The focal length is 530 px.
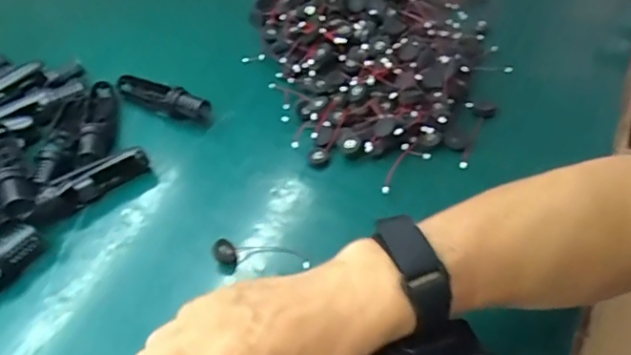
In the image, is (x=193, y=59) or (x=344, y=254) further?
(x=193, y=59)

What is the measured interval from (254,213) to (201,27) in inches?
27.61

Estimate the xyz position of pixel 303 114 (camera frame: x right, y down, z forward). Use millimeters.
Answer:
(-12, -64, 540)

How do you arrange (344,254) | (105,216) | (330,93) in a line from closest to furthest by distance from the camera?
(344,254) → (105,216) → (330,93)

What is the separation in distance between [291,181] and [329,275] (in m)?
0.197

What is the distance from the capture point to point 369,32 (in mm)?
543

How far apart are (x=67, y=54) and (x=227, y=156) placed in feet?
2.504

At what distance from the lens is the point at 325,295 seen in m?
0.294

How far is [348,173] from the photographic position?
49.5 centimetres

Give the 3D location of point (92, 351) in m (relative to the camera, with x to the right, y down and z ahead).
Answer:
(-0.168, 0.131, 0.399)

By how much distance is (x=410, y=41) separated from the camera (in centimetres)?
53.9

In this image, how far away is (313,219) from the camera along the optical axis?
1.538 ft

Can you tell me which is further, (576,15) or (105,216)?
(576,15)

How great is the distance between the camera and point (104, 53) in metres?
1.111

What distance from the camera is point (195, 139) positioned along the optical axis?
548 mm

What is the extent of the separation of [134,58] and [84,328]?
81.7 cm

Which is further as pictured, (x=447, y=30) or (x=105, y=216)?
(x=447, y=30)

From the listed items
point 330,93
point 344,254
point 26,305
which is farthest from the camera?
point 330,93

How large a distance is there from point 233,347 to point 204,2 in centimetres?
90.2

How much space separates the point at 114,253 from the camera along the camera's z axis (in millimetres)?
459

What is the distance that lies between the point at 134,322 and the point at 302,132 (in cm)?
23.3

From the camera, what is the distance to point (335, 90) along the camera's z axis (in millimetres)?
542

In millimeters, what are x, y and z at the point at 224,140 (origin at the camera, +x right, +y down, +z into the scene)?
(-93, -38, 541)
